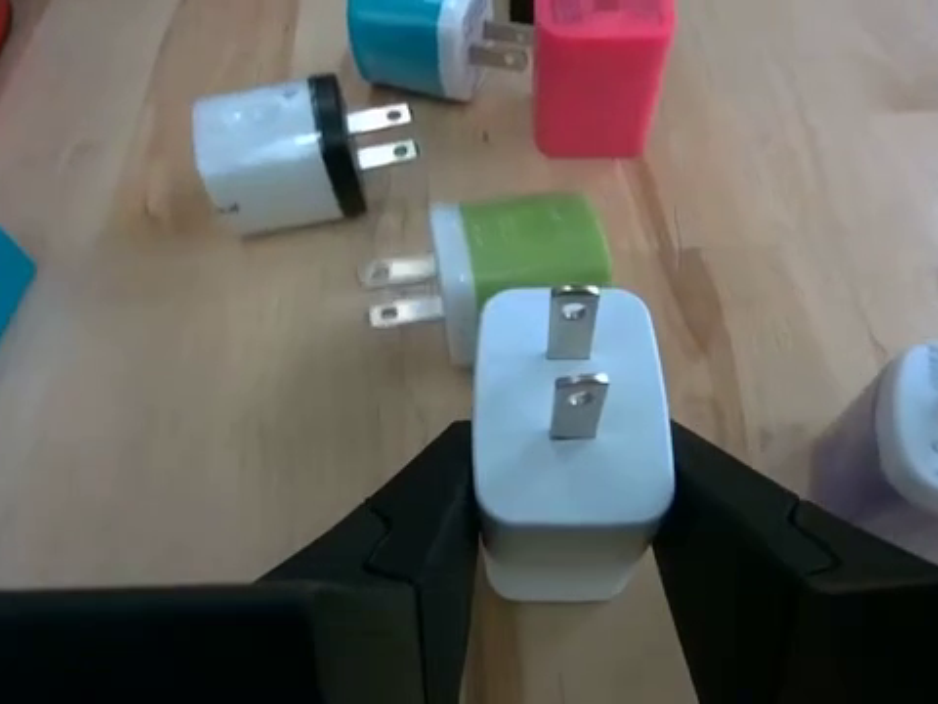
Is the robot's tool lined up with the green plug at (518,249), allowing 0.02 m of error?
Nope
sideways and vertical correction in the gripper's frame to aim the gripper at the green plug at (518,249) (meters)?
0.010 to the left and 0.030 up
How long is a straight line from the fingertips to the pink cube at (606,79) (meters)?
0.100
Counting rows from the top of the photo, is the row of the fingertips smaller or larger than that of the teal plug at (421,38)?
Larger
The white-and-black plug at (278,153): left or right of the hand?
left
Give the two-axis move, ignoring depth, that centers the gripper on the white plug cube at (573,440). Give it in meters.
0.003 to the left and 0.013 up
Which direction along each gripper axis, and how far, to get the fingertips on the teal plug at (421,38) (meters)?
0.037 to the left, 0.074 up and 0.096 forward
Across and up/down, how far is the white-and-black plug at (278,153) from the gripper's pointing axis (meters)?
0.065 to the left and 0.046 up
